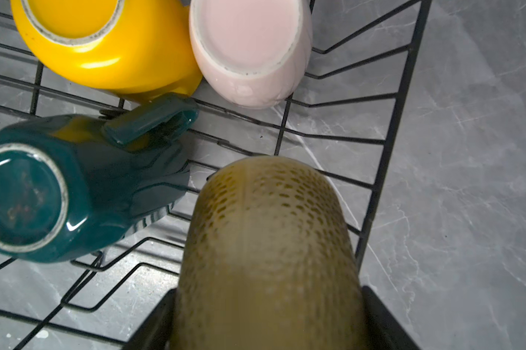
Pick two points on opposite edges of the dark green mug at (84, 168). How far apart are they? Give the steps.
Physical size ≈ 6.8 cm
Endpoints: (74, 115), (99, 248)
Size in the image = √((99 - 74)² + (248 - 115)²) = 135 px
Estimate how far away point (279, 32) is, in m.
0.12
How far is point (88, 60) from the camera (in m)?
0.12
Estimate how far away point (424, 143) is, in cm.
25.1
